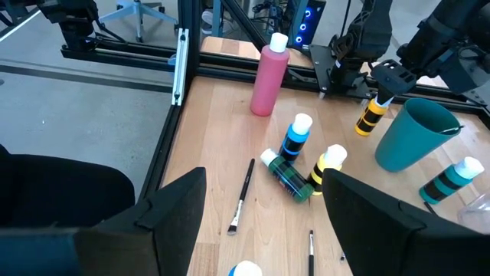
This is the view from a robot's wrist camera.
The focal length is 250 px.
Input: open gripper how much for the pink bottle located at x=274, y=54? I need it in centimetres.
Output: 5 centimetres
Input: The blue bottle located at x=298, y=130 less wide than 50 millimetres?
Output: yes
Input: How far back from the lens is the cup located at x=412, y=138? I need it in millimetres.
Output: 392 millimetres
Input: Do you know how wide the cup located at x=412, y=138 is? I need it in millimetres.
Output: 80 millimetres
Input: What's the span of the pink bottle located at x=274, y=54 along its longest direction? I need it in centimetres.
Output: 16 centimetres
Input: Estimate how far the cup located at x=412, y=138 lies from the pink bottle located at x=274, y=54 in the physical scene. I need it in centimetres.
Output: 26 centimetres
